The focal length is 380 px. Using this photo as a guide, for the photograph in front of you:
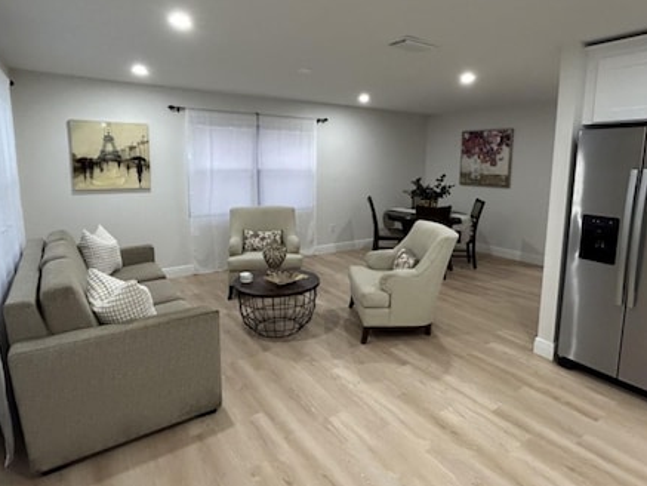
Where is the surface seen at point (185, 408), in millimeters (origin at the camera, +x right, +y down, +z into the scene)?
(-797, 947, 2363)

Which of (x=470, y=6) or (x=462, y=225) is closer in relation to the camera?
(x=470, y=6)

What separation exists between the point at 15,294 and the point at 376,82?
368 cm

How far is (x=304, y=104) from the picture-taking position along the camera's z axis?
18.6 ft

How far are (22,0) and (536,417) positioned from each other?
390 centimetres

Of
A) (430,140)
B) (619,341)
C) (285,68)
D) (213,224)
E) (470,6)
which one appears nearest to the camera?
(470,6)

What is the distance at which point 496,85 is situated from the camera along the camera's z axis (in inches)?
165

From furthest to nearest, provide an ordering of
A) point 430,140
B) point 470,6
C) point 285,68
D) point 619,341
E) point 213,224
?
point 430,140, point 213,224, point 285,68, point 619,341, point 470,6

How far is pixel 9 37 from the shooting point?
2781 mm

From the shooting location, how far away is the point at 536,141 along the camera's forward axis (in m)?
5.50

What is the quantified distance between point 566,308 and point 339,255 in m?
3.82

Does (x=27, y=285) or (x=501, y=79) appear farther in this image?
(x=501, y=79)

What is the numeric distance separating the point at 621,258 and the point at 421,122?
510cm

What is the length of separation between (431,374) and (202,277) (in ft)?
10.9

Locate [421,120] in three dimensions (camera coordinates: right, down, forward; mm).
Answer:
(1857, -2332, 7019)

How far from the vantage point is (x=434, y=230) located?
3520 mm

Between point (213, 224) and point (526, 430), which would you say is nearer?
point (526, 430)

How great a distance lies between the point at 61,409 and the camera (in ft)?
6.56

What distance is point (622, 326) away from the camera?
2.61 metres

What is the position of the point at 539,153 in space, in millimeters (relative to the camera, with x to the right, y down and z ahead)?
(3219, -1350, 5502)

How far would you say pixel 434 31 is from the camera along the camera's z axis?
8.14 ft

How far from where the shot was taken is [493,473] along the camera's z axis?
2.02 meters

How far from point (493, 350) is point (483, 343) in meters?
0.14
